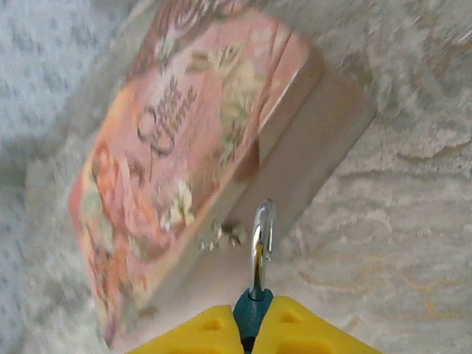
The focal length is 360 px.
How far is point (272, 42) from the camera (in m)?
0.198
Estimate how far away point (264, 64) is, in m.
0.199
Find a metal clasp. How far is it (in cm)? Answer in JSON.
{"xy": [263, 230], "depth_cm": 9.6}
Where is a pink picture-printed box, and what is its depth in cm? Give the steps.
Position in the image: (221, 75)
Edges: (106, 341), (267, 16)
Span in pixels = sqrt((267 - 106)^2 + (341 - 16)^2) = 363 px
Real span: about 24.4 cm
Depth = focal length * real span / span in pixels = 360 * 24.4 / 363 = 24.2 cm
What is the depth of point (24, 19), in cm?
53.3
